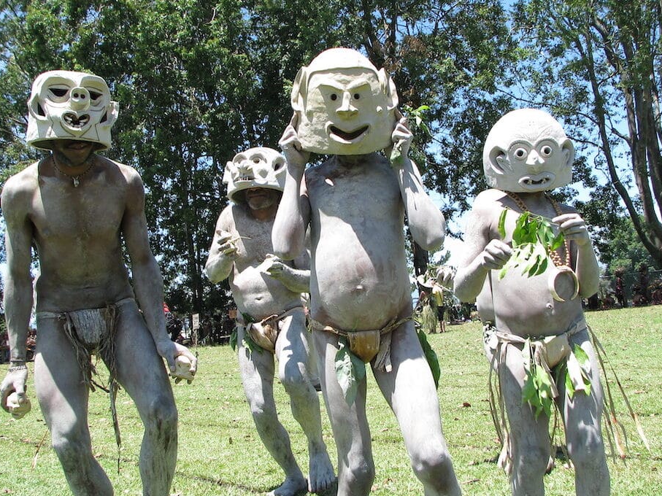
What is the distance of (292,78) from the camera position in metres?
25.1

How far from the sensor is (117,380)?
4.45 metres

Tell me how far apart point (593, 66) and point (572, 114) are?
1.87 meters

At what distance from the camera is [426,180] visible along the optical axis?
2807cm

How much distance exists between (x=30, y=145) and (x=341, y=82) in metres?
1.98

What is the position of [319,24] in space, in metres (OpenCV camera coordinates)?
(-0.36, -6.98, 23.18)

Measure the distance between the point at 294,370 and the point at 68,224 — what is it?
6.41 feet

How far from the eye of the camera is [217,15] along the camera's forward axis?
960 inches

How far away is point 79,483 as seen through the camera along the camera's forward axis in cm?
403

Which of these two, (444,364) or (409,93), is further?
(409,93)

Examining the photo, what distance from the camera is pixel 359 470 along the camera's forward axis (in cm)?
367

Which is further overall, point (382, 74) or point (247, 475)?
point (247, 475)

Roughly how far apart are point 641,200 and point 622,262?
123 ft

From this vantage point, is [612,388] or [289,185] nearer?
[289,185]

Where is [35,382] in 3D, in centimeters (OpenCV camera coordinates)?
(-170, 78, 430)

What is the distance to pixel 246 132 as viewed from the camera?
26.5 m

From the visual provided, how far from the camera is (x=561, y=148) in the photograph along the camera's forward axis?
4215 millimetres

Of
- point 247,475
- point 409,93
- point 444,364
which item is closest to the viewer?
point 247,475

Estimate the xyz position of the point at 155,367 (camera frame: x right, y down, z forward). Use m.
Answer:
(-1.01, 0.69, 4.28)

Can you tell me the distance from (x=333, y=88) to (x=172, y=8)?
21400 mm

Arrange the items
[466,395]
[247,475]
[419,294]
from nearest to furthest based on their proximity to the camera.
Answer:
1. [247,475]
2. [419,294]
3. [466,395]

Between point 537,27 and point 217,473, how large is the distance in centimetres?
2389

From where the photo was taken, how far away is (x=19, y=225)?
4373 mm
